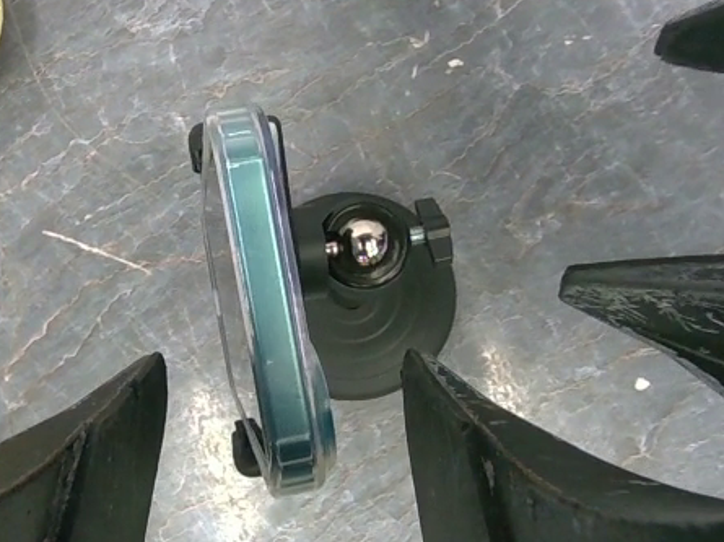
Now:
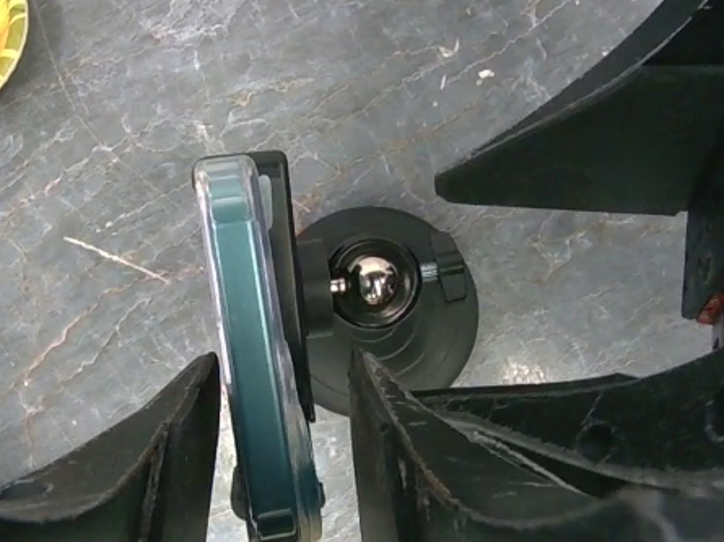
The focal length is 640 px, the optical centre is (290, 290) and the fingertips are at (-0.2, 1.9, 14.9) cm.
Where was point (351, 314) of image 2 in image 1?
[345, 276]
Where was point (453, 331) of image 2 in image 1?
[432, 310]
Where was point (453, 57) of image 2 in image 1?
[423, 48]
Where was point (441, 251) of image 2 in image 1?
[428, 215]
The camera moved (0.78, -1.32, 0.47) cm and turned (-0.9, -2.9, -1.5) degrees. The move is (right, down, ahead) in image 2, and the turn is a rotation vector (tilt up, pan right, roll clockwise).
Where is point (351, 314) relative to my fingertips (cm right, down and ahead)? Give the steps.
Same point in image 1: (345, 276)
Lens distortion: small
Corrected for the turn = (345, 276) rotated by (0.9, 2.9, 1.5) degrees = (378, 268)
Shift in y = 268 - 314 = -46 px
Pixels from centre = 268 - 290 = -22 px
Depth = (focal length * move down - pixels from centre * move ahead) / shift = (640 * (-1.32) - (-22) * 0.47) / (-46) = (-844.8 - (-10.34)) / (-46) = -834.46 / (-46) = 18.1 cm
Right of the camera = (x - centre x) * depth / focal length = (351 - 290) * 18.1 / 640 = 1.7 cm
Down from the camera = (y - centre y) * depth / focal length = (314 - 290) * 18.1 / 640 = 0.7 cm
Offset = (right, down, depth) - fingertips = (1.7, 0.7, 18.1) - (-0.2, 1.9, 14.9) = (1.9, -1.2, 3.2) cm
Between the fingers? no
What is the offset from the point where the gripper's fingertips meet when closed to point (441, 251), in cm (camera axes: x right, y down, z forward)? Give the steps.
Same point in image 1: (428, 215)
Lens distortion: small
Corrected for the turn = (428, 215) rotated by (0.9, 2.9, 1.5) degrees = (465, 208)
Shift in y = 208 - 251 = -43 px
Pixels from centre = 208 - 290 = -82 px
Depth = (focal length * move down - pixels from centre * move ahead) / shift = (640 * (-1.32) - (-82) * 0.47) / (-43) = (-844.8 - (-38.54)) / (-43) = -806.26 / (-43) = 18.8 cm
Right of the camera = (x - centre x) * depth / focal length = (441 - 290) * 18.8 / 640 = 4.4 cm
Down from the camera = (y - centre y) * depth / focal length = (251 - 290) * 18.8 / 640 = -1.1 cm
Offset = (right, down, depth) - fingertips = (4.4, -1.1, 18.8) - (-0.2, 1.9, 14.9) = (4.6, -3.0, 3.9) cm
Between the fingers? no
